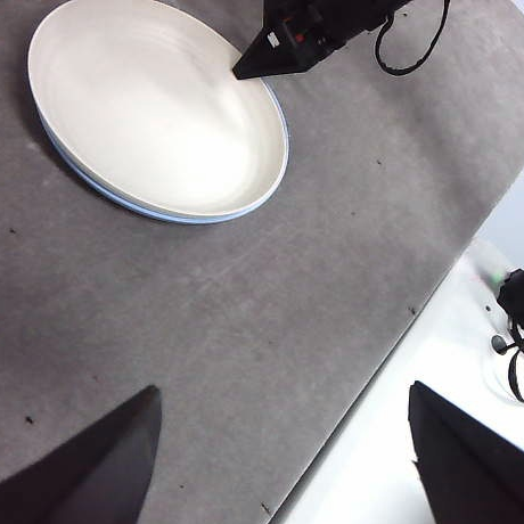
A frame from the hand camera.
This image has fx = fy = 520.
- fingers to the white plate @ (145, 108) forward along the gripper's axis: 333 mm
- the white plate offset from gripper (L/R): Left 115 mm
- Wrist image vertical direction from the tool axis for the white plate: Up
